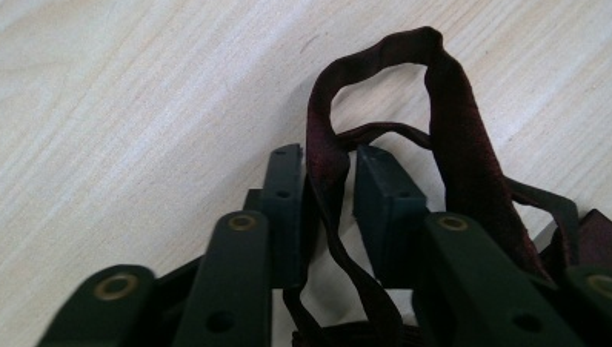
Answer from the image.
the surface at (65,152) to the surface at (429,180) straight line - 5.0 in.
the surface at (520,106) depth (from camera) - 4.5 in.
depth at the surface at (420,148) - 4.5 in.
